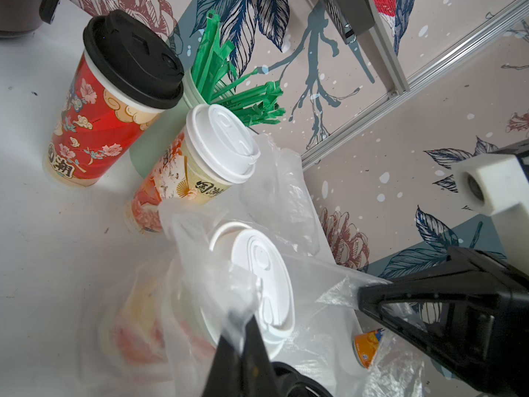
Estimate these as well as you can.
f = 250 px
Operator: What lateral offset separates the white lid seen at x=223, y=142 from the gripper's fingertips? Use millimeters. Answer in a sentence.
Robot: The sideways correction needed to align the end effector with the white lid seen at x=223, y=142 is 13 millimeters to the left.
Operator: Quick one: in the hand's frame, is the white lid seen at x=223, y=142 up or down from the tool line, and how far? Use millimeters. Answer in a sentence.
Robot: In the wrist view, the vertical jog that puts the tool tip in line with the white lid seen at x=223, y=142 is 13 millimeters up.
